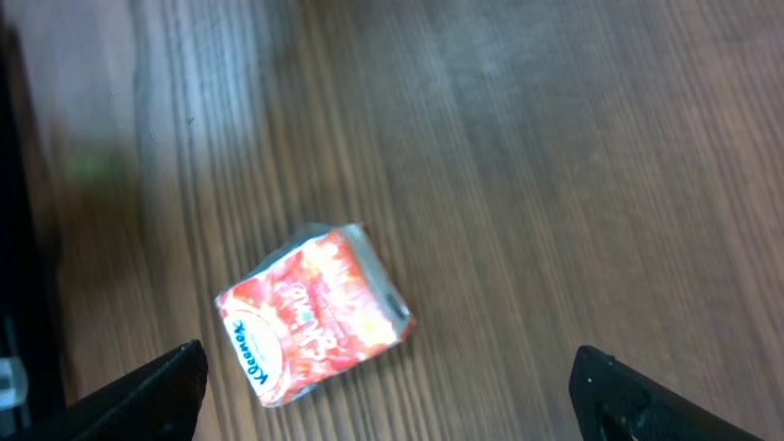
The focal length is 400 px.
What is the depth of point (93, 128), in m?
0.232
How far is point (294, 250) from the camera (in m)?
0.165
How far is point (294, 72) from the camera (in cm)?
19.6
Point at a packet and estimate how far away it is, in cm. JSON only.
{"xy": [314, 312], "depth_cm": 16.3}
